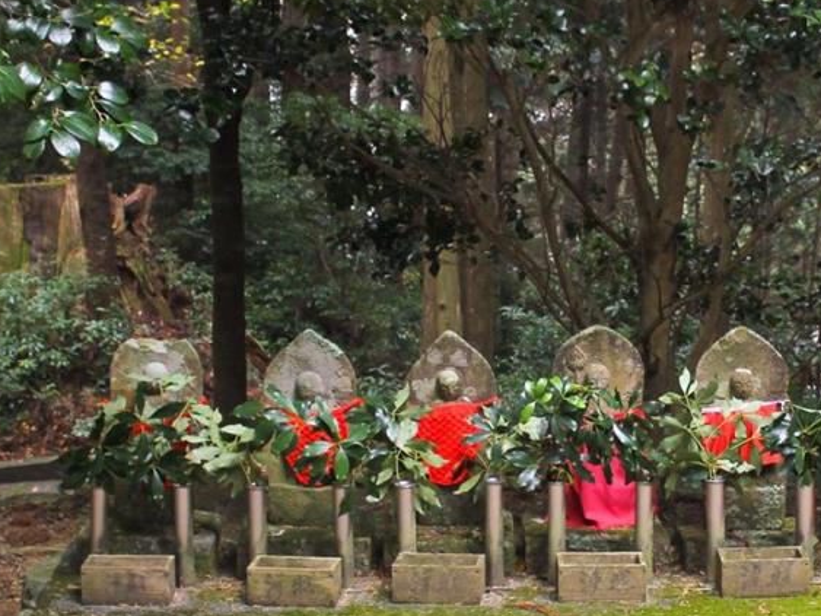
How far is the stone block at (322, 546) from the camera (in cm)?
483.2
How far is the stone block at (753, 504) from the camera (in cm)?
491.4
